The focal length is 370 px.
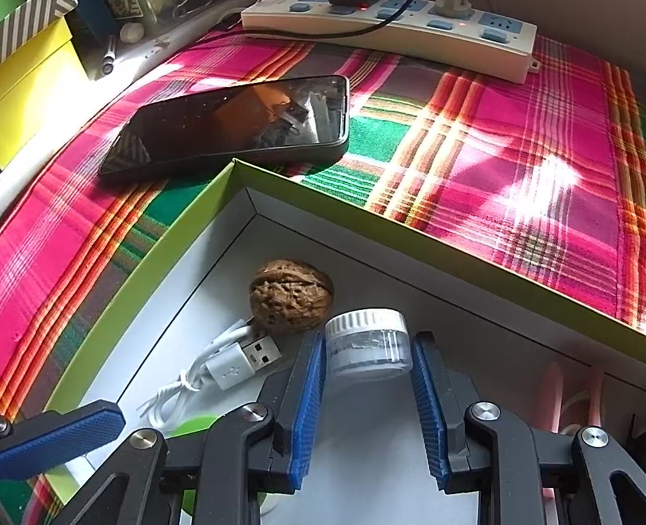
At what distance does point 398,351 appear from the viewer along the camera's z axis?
0.10 m

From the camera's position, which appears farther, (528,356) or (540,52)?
(540,52)

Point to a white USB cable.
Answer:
[224,369]

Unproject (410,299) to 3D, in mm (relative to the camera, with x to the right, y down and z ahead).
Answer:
(33, 14, 137)

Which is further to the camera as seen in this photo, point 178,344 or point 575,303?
point 178,344

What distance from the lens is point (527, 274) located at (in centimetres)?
13.7

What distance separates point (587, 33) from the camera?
242mm

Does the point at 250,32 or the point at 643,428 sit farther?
the point at 250,32

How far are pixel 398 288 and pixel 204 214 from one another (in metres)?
0.08

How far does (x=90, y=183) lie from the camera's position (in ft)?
0.69

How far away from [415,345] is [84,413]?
0.370 feet

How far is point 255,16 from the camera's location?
0.894 ft

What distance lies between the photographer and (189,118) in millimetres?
211

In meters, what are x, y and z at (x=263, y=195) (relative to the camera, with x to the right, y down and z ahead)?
(-0.025, -0.028, 0.150)

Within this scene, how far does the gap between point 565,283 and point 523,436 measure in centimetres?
9.5

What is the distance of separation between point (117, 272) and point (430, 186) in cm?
16.3

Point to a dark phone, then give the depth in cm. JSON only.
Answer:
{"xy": [236, 128], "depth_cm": 19.6}

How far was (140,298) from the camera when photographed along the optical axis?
127mm

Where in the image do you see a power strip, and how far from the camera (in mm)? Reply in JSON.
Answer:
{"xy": [397, 24], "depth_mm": 225}

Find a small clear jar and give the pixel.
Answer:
(367, 342)

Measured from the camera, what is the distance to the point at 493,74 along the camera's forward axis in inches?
8.42

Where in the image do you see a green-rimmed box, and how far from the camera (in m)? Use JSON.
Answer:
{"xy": [427, 238], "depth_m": 0.111}

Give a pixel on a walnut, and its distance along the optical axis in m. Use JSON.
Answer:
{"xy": [291, 295], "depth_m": 0.122}
